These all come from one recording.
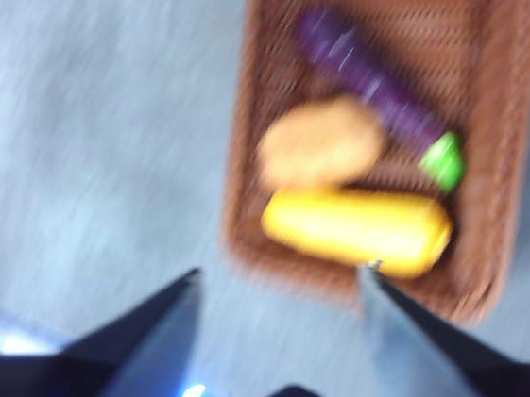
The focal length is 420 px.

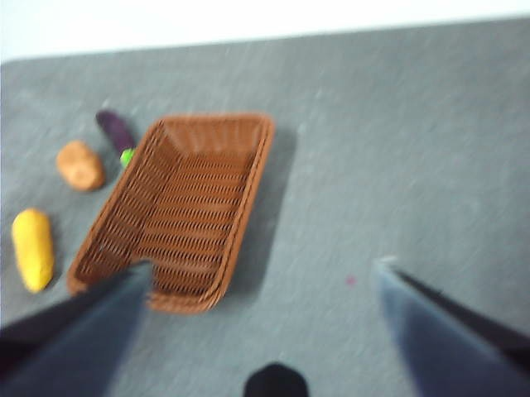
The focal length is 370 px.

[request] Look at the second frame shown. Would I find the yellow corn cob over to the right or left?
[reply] left
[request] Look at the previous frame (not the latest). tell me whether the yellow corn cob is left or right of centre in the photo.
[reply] right
